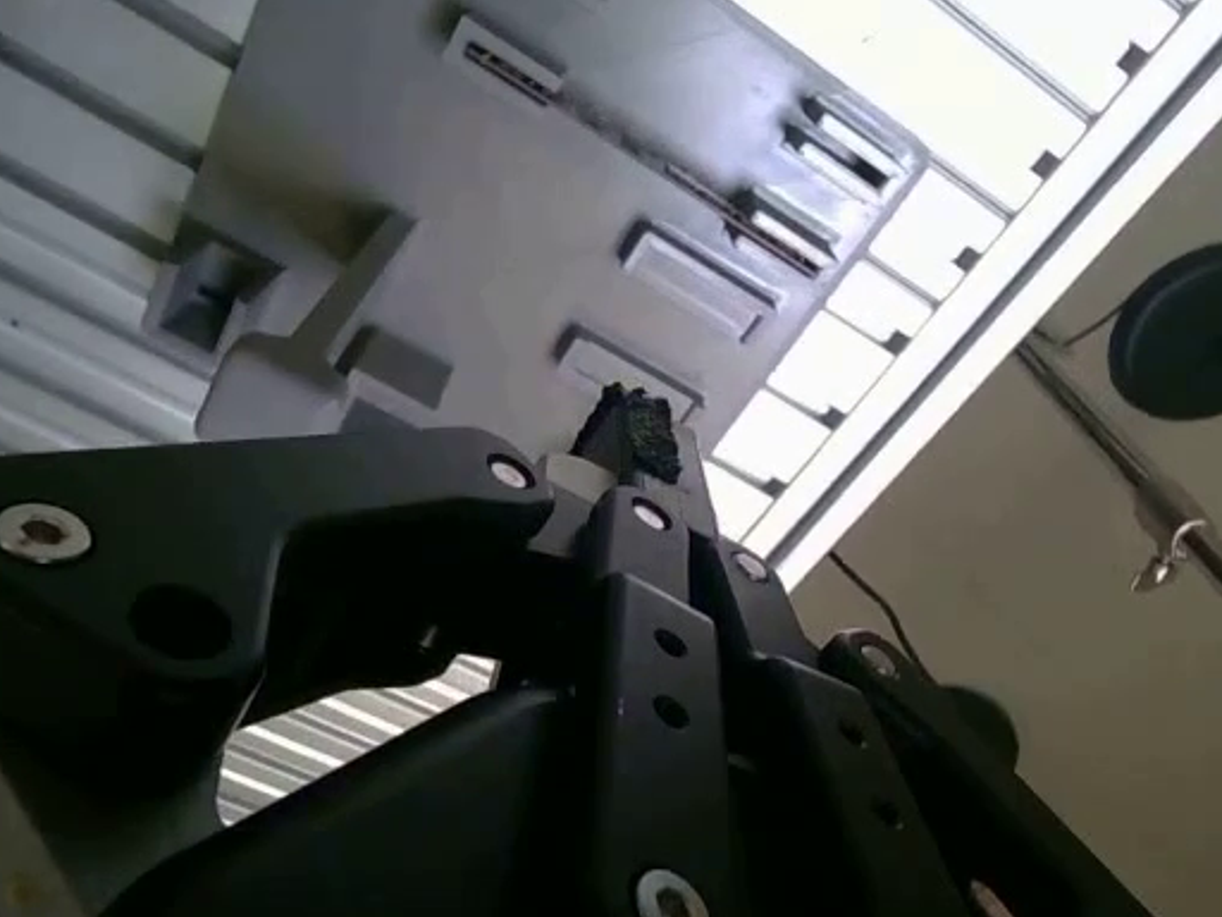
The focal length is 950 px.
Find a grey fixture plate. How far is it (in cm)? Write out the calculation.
Position in the image: (356, 118)
Edges: (255, 25), (798, 330)
Span in pixels = sqrt((798 - 255)^2 + (330 - 25)^2) = 623 px
True span ≈ 21.4 cm
Depth = focal length * true span / span in pixels = 950 * 21.4 / 623 = 32.6 cm
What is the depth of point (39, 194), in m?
0.340
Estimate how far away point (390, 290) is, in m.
0.350
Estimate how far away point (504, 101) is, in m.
0.315
